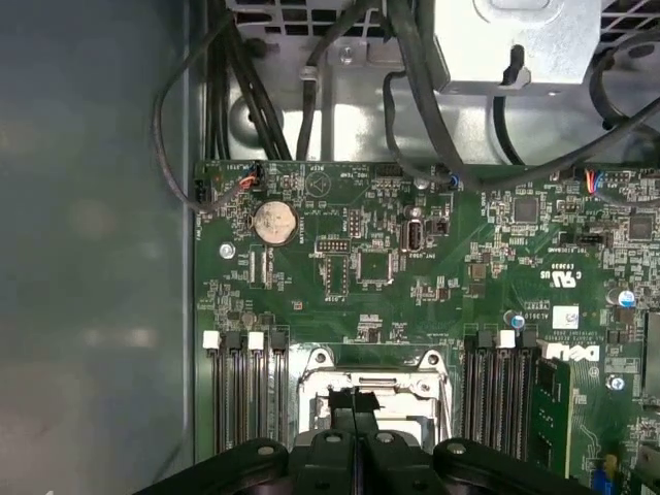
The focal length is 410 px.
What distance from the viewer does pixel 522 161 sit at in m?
0.215

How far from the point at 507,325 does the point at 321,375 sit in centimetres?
9.8

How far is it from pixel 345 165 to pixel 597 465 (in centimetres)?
20.2

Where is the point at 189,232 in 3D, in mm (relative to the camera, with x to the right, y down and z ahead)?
(-68, -10, 198)

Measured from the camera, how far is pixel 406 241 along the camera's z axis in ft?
0.628

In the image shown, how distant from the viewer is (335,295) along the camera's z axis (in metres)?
0.205

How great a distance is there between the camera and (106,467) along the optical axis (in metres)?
0.129

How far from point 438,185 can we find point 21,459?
0.608 ft

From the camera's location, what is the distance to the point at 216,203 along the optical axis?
187 mm

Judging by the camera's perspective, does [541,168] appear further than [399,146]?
No

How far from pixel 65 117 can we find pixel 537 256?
20.4 centimetres

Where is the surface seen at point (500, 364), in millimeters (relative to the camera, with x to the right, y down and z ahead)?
(85, 56, 202)

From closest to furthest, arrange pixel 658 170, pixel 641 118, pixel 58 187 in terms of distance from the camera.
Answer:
1. pixel 58 187
2. pixel 641 118
3. pixel 658 170

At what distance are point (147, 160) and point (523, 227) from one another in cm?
17.5

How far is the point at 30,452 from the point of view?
0.314ft

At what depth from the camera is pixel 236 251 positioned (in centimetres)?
20.3

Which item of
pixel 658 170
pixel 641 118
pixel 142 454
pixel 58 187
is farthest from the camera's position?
pixel 658 170

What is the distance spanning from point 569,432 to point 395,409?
0.249 ft

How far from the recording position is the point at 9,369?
3.50 inches

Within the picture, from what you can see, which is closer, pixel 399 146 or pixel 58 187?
pixel 58 187

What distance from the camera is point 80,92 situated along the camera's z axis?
11.2 centimetres

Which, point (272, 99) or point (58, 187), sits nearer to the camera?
point (58, 187)

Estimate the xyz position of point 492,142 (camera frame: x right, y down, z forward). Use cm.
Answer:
(8.6, -5.8, 21.4)
